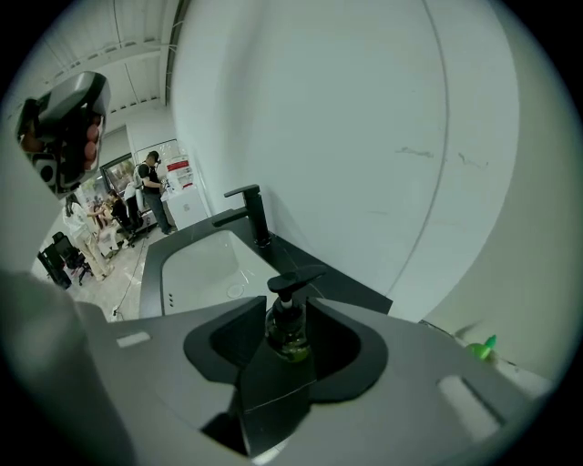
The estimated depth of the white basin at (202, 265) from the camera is 47.2 centimeters.
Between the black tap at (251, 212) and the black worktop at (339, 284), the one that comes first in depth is the black worktop.
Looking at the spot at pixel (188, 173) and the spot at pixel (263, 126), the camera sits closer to the spot at pixel (263, 126).
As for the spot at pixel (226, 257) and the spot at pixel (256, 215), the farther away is the spot at pixel (226, 257).
